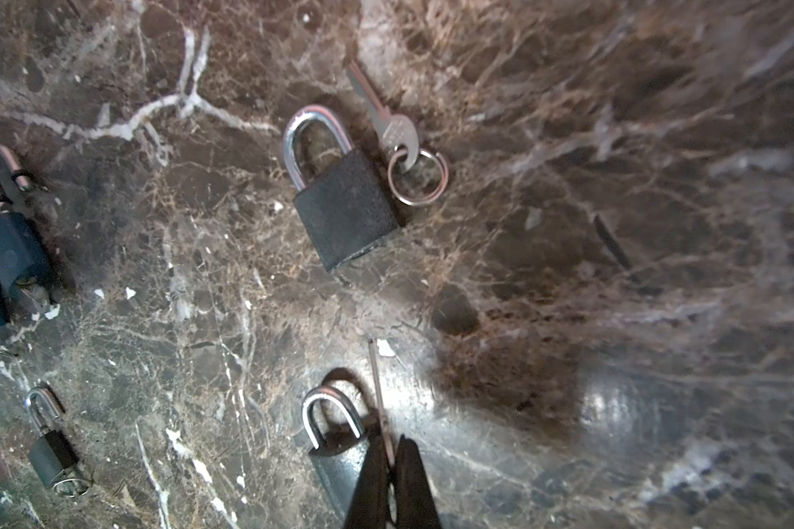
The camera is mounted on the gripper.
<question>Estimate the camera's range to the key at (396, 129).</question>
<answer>Around 9.8 cm</answer>
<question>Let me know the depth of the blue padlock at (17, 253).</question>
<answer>Around 18.1 cm</answer>
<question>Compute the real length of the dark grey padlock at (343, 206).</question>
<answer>Around 5.1 cm</answer>
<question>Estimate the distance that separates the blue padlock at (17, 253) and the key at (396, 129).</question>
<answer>Around 23.5 cm</answer>
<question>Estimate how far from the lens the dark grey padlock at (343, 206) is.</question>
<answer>Around 10.2 cm</answer>
